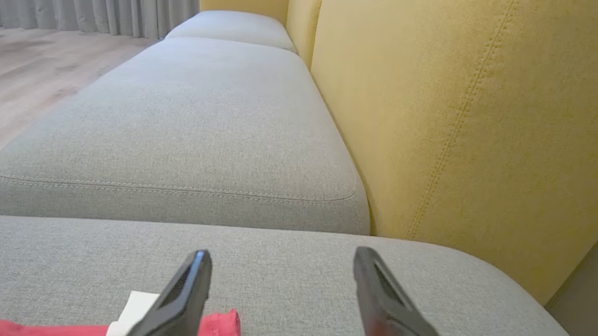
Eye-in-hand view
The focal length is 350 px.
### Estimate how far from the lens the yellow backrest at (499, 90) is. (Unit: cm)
39.6 cm

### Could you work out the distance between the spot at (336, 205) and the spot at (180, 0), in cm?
325.5 cm

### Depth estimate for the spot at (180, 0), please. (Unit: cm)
320.2 cm

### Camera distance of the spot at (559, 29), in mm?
372 mm

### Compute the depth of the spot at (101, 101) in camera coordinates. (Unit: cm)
61.0 cm

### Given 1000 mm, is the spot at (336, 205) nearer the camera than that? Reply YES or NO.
YES

